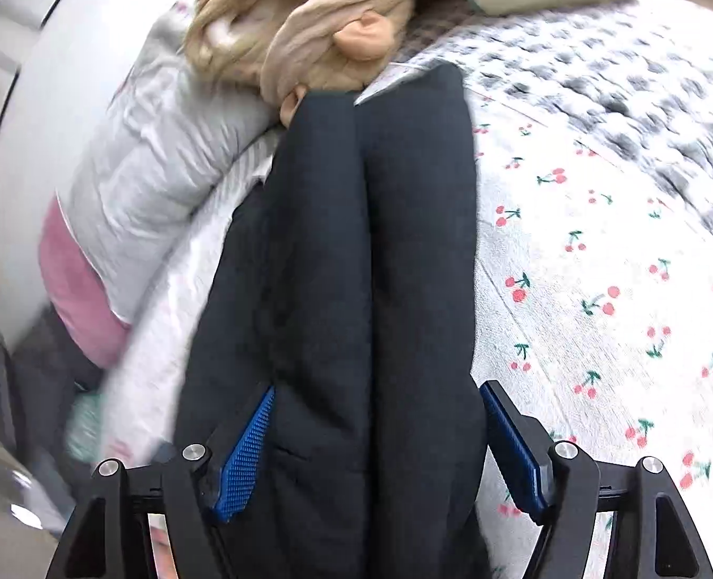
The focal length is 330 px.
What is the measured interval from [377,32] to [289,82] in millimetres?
153

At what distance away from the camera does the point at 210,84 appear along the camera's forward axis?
25.55 inches

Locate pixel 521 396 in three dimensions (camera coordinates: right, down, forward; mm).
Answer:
(68, 45, 119)

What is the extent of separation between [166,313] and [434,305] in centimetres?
69.6

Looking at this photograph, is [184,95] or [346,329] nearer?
[346,329]

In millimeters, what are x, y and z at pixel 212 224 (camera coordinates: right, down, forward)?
(-281, -126, 586)

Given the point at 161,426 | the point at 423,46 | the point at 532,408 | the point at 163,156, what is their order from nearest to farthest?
the point at 532,408 → the point at 423,46 → the point at 161,426 → the point at 163,156

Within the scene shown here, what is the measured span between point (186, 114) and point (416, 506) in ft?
2.961

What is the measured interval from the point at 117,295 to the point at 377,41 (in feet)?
3.303

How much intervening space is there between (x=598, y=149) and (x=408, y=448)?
179mm

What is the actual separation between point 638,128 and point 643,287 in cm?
10.3

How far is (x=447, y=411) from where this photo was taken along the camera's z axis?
0.305ft

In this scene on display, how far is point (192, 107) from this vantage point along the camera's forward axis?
66.5 centimetres

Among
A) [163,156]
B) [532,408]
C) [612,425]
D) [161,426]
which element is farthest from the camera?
[163,156]

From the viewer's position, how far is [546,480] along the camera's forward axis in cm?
5.8

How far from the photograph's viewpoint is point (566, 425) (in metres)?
0.102

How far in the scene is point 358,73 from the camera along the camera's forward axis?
39.1 cm

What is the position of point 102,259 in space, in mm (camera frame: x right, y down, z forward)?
(-822, -102, 821)

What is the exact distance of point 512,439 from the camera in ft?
0.247

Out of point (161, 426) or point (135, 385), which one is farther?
point (135, 385)

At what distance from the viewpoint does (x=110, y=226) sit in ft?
2.477

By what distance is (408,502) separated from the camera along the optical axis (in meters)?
0.083

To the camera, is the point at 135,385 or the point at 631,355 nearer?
the point at 631,355
